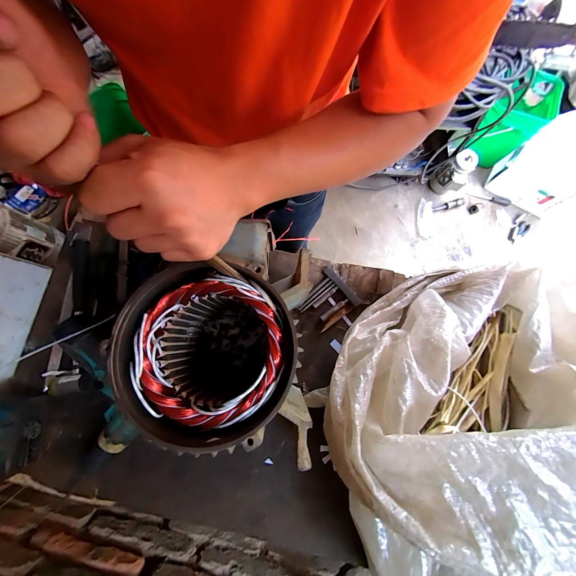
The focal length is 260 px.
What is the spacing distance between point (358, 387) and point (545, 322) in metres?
0.233

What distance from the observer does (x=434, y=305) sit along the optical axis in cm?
30.7

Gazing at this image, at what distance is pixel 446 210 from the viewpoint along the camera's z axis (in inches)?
52.12

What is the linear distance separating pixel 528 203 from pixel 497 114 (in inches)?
21.20

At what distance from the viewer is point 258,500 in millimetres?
397

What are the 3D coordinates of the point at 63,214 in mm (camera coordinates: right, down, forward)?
(-979, -319, 1112)

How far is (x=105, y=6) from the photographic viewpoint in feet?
0.656

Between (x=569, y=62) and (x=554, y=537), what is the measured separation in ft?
5.578

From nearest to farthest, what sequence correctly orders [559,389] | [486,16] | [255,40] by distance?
[486,16]
[255,40]
[559,389]

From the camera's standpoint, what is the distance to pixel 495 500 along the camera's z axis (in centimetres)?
20.6

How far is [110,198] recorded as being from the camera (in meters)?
0.158

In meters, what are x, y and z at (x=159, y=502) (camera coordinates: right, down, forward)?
(-0.202, 0.338, 0.401)

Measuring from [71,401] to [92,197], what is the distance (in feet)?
1.405

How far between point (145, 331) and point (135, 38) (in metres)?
0.268

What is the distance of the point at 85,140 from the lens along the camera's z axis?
144 mm

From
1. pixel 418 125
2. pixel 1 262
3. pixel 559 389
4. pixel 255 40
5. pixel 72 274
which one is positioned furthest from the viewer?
pixel 72 274

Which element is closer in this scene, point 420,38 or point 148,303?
point 420,38

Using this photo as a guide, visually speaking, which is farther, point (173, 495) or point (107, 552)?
point (107, 552)

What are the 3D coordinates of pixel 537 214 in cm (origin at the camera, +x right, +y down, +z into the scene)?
(129.6, -38.0, 132.8)

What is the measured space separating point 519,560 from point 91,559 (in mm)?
646

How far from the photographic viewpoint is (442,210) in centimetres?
132.5

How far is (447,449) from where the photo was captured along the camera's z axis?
212 mm
